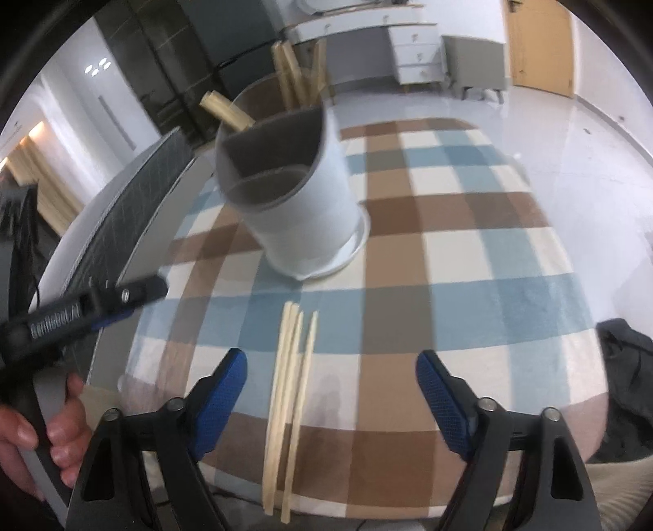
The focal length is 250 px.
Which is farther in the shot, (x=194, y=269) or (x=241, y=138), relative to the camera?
(x=194, y=269)

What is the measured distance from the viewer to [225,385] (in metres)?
0.089

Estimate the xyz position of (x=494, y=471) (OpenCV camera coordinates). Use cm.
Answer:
(4.2, 4.9, 4.2)

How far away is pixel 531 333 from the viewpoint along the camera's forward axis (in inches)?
6.48

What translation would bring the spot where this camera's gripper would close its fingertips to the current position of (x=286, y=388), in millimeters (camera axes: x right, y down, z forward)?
(-41, 53, 71)

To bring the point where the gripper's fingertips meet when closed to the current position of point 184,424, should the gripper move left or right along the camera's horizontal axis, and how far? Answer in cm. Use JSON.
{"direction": "left", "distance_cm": 5.1}

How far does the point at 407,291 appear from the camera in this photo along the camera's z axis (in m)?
0.222

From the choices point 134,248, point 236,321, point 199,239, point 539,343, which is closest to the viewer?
point 539,343

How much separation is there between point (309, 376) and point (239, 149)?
0.213 metres

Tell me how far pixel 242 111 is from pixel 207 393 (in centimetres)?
23.6

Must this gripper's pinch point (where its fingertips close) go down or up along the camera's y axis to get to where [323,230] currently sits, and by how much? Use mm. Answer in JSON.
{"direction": "up", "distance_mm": 81}

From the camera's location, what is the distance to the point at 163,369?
24.9 centimetres

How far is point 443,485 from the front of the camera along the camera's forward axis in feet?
0.417

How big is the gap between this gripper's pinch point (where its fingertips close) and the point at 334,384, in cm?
8.0

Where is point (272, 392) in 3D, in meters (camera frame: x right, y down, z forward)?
(-0.053, 0.095, 0.203)

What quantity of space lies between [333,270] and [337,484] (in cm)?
19.4

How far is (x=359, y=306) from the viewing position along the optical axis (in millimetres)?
228

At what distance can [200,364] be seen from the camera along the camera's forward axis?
24.0 centimetres

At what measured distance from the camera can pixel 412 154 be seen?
33.7cm

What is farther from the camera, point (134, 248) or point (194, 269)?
point (134, 248)

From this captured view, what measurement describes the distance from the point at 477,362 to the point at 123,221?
97.8cm

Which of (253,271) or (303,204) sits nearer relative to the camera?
(303,204)

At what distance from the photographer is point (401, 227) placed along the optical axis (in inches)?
10.42

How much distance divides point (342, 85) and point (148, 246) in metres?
1.979

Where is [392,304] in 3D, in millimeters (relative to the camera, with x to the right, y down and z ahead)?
(52, 18, 220)

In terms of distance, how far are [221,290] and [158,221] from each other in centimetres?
74.7

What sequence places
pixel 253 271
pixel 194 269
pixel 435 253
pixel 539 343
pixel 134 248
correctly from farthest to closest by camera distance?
pixel 134 248
pixel 194 269
pixel 253 271
pixel 435 253
pixel 539 343
